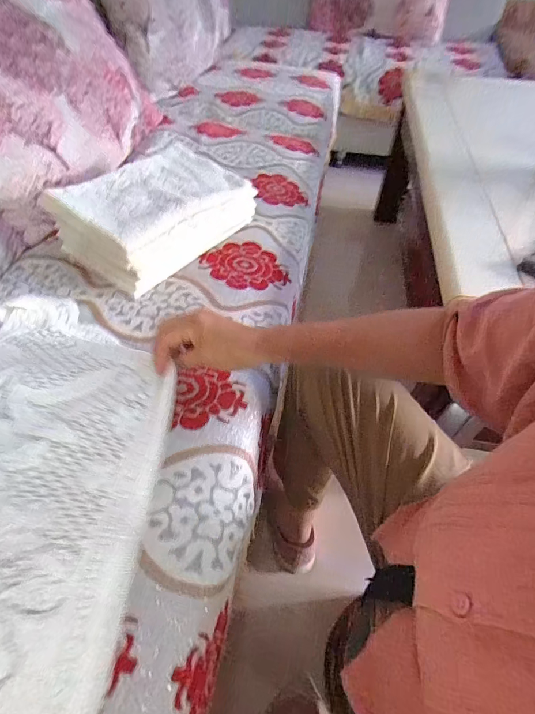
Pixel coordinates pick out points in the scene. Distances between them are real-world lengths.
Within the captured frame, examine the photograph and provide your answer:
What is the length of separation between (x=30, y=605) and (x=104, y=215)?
50.9cm

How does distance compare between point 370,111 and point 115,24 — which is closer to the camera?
point 115,24

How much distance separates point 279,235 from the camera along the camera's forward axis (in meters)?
0.79

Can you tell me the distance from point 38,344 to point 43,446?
0.632 ft

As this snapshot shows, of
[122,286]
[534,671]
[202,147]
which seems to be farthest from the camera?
[202,147]

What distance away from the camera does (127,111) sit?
888mm

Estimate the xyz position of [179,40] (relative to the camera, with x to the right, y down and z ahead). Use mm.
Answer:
(-275, -990, 1165)

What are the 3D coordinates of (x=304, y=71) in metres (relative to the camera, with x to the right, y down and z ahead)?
(0.144, -1.108, 1.445)

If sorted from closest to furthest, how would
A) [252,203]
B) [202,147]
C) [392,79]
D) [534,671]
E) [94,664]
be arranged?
[534,671]
[94,664]
[252,203]
[202,147]
[392,79]

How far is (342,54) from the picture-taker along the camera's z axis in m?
1.50

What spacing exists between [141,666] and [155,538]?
103mm

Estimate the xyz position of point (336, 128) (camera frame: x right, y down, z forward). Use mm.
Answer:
(314, -1038, 1696)

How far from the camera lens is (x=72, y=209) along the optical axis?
55.7 cm

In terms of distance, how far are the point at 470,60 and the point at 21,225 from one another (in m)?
2.06

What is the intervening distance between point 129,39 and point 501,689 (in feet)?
4.93

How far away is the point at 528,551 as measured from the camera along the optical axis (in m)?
0.21

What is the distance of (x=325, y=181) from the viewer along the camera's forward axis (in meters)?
1.91

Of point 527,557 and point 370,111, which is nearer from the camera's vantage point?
point 527,557

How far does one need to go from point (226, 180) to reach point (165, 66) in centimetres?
77.1

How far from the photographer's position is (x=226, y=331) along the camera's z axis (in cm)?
43.0

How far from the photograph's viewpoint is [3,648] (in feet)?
0.89

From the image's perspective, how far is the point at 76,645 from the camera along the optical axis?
275 mm
